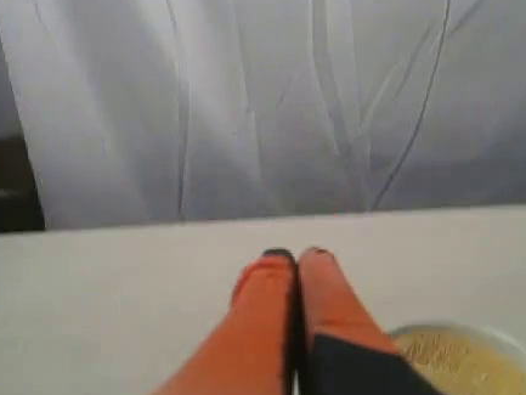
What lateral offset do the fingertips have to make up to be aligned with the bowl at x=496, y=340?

Right: 14.2 centimetres.

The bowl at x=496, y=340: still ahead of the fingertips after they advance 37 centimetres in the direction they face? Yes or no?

No.

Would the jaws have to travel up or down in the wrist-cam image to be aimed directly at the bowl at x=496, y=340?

Down.

